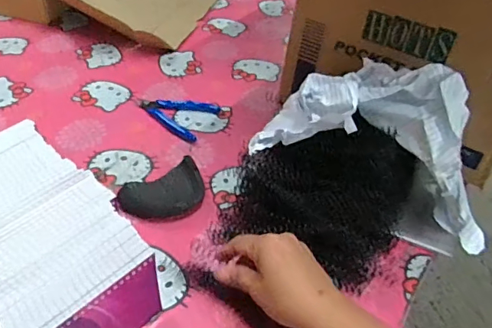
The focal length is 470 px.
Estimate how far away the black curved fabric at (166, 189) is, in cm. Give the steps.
Opposite edges: (119, 209), (200, 172)
Physical size ~ 10.4 cm
Size in the image = sqrt((200 - 119)**2 + (209 - 172)**2) = 89 px
Distance = focal length * physical size / size in the image = 470 * 10.4 / 89 = 54.9 cm
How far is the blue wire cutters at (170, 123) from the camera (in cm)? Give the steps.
Opposite edges: (139, 102), (220, 114)
Physical size ~ 12.2 cm
Size in the image = sqrt((220 - 139)**2 + (114 - 102)**2) = 82 px
Distance = focal length * physical size / size in the image = 470 * 12.2 / 82 = 69.9 cm
